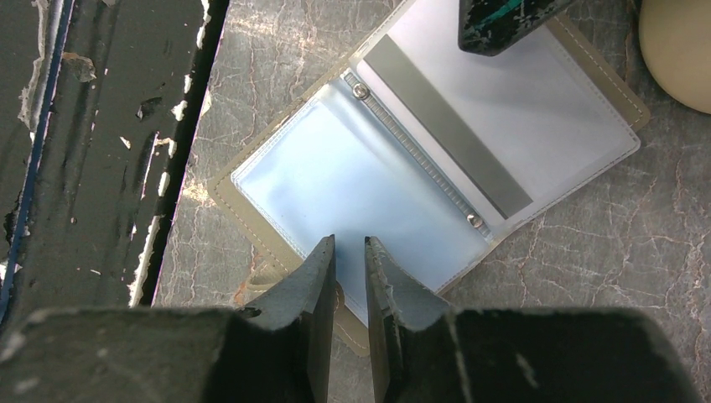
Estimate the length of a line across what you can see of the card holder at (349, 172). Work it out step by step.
Real size: about 9.7 cm
Edges: (345, 60), (504, 237)
Size in pixels = sqrt((504 - 345)^2 + (237 - 60)^2) = 238 px
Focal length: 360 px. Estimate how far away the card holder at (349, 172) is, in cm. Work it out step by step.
Distance from the camera = focal length * real size / size in pixels = 360 * 9.7 / 238 = 14.7 cm
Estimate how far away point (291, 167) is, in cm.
15.3
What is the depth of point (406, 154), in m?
0.148
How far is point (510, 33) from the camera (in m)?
0.100
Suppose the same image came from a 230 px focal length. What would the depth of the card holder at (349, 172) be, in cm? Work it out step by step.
Distance from the camera = focal length * real size / size in pixels = 230 * 9.7 / 238 = 9.4 cm
